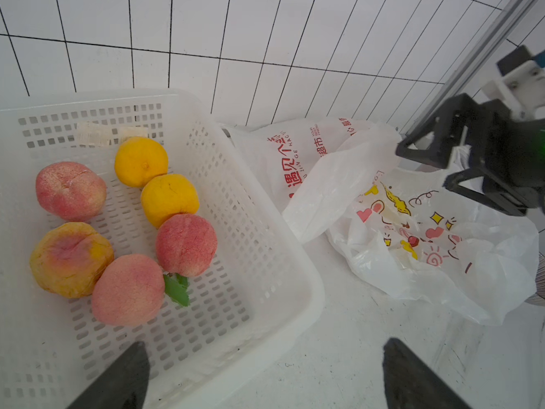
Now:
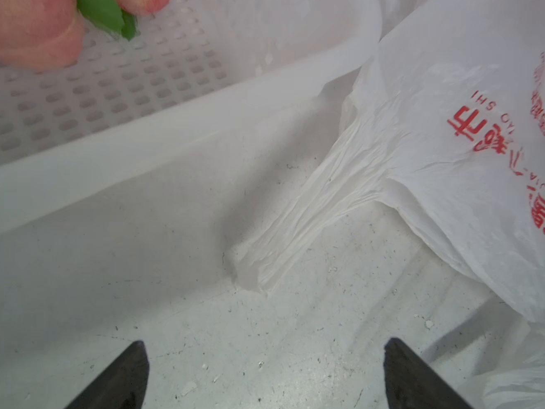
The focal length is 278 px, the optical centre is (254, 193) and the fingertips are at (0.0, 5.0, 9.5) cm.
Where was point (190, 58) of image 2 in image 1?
[219, 295]
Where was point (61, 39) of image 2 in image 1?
[153, 311]
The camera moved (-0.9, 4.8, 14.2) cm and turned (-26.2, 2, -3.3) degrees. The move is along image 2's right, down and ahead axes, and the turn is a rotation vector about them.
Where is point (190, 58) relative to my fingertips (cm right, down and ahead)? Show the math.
In image 1: (219, 295)
Lens distortion: small, but non-square pixels can throw off triangulation
Depth ≈ 21.3 cm
Right of the camera ≈ -4.9 cm
Down from the camera ≈ -9.7 cm
From the fingertips = (right, down, depth) − fingertips = (-4.9, -9.7, 21.3) − (0.0, 5.0, 9.5) = (-4.9, -14.7, 11.8) cm
Would closing now pinch that exact spot? no
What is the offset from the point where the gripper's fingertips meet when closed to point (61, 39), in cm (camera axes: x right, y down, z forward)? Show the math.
In image 1: (153, 311)
Lens distortion: small, but non-square pixels can throw off triangulation
Depth ≈ 14.4 cm
Right of the camera ≈ -10.1 cm
Down from the camera ≈ -7.4 cm
From the fingertips = (right, down, depth) − fingertips = (-10.1, -7.4, 14.4) − (0.0, 5.0, 9.5) = (-10.1, -12.4, 4.9) cm
Would closing now pinch that exact spot? no
